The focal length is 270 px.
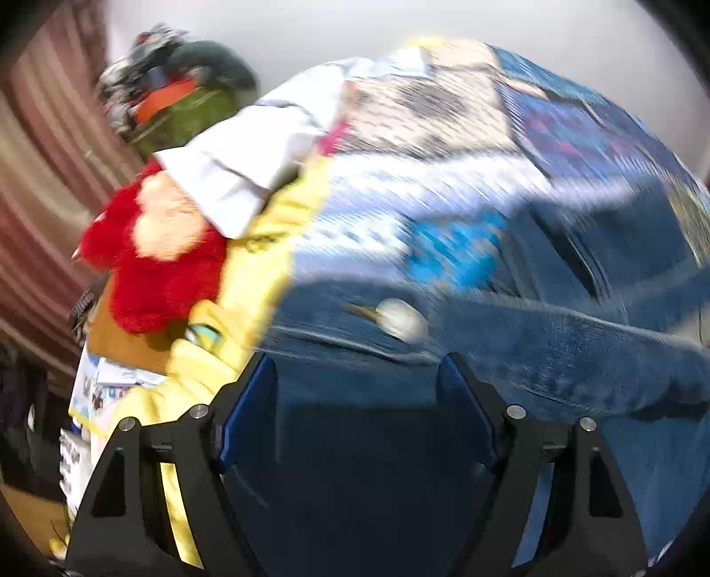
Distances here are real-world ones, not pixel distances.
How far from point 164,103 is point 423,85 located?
1.082 metres

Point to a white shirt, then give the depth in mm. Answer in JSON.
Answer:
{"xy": [248, 151], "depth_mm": 321}

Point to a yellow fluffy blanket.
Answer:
(266, 248)

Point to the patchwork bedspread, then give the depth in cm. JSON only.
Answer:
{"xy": [444, 133], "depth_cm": 29.0}

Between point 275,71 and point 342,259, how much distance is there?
4.565 feet

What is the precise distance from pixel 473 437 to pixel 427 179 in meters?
0.230

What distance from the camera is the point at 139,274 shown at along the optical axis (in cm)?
24.0

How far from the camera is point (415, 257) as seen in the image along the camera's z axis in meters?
0.190

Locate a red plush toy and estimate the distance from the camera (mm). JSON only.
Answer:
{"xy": [154, 266], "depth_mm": 249}

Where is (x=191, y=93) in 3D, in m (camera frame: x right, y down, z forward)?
(-0.742, -0.873, 0.831)

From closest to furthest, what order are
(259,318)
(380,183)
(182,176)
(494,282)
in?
(494,282)
(259,318)
(380,183)
(182,176)

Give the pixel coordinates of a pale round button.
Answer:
(400, 317)

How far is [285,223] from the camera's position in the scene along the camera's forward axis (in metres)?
0.265

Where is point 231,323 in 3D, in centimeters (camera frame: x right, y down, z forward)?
(-8.9, 2.7, 18.2)

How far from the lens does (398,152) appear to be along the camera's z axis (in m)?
0.277

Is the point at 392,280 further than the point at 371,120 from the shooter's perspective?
No

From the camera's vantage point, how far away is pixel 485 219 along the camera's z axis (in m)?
0.189

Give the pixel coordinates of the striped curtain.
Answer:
(39,178)

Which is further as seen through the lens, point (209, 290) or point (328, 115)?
point (328, 115)

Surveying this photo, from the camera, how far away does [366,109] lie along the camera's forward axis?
1.078 feet

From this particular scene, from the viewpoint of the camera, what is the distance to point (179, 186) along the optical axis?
276 millimetres

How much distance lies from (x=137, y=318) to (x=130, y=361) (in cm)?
12.7

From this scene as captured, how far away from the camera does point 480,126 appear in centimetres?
28.8
